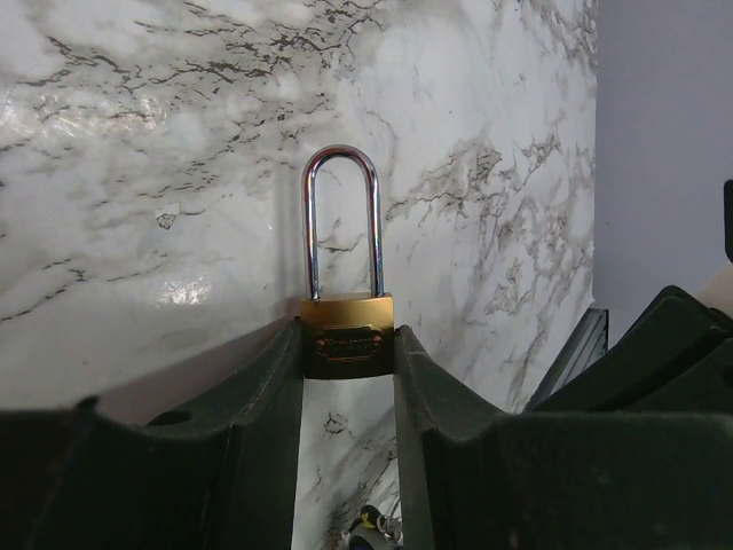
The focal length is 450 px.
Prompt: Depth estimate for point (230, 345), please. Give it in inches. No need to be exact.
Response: 5

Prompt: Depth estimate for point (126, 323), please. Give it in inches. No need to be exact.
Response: 4

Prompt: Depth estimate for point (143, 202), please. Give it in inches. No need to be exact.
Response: 4

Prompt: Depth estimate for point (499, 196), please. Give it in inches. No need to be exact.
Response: 12

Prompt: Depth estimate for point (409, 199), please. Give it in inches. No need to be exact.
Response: 8

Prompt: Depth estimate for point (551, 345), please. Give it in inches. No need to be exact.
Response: 17

